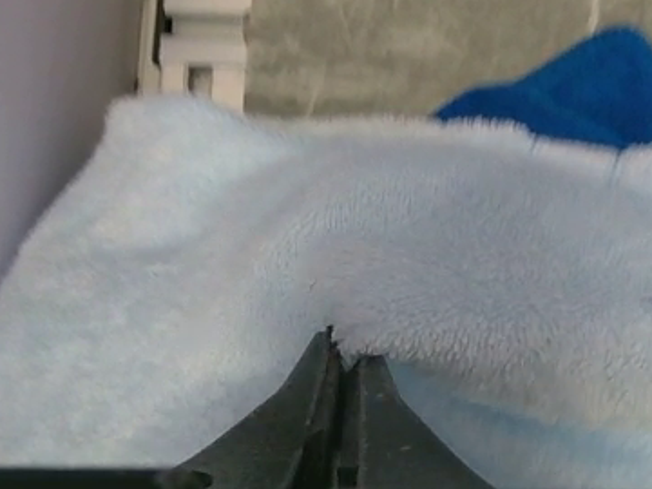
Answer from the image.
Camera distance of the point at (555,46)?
8.9 inches

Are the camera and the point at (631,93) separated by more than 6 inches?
Yes

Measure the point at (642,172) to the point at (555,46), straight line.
2.8 inches

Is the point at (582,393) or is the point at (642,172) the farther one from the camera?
The point at (642,172)

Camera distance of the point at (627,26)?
8.6 inches

